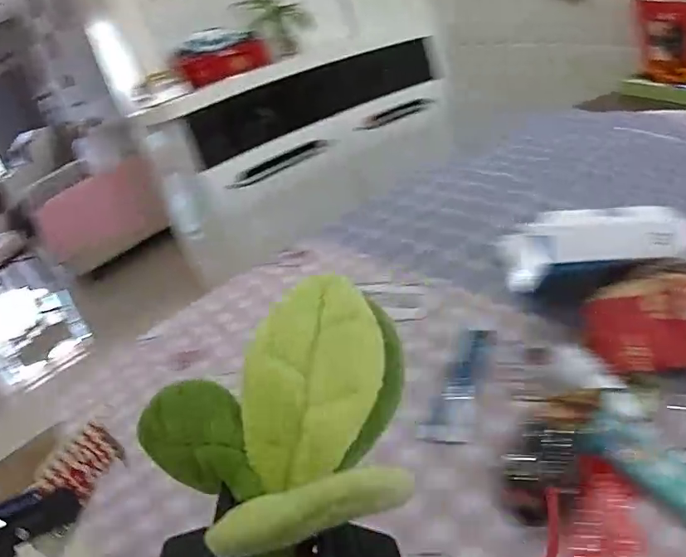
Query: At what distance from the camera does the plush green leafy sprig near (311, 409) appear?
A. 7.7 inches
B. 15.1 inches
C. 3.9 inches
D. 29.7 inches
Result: C
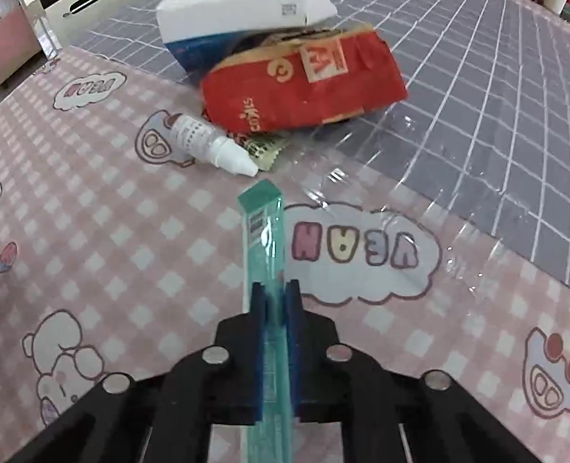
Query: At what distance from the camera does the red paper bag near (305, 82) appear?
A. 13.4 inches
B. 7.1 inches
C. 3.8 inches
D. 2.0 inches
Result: B
